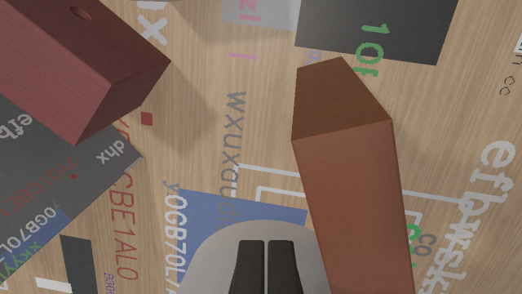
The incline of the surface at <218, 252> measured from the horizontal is 89°.
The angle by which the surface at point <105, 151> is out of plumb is 25°.
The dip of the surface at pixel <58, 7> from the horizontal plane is 90°.
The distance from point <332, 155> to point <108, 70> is 4 inches.
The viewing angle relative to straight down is 25°.
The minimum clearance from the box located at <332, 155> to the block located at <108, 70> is 3 inches.
